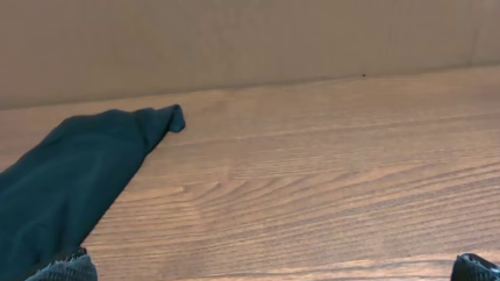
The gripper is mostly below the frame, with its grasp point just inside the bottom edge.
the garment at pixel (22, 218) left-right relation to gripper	Left.
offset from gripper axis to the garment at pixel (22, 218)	Left 231 millimetres; down 149 millimetres.
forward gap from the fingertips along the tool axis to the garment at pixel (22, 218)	203 millimetres.
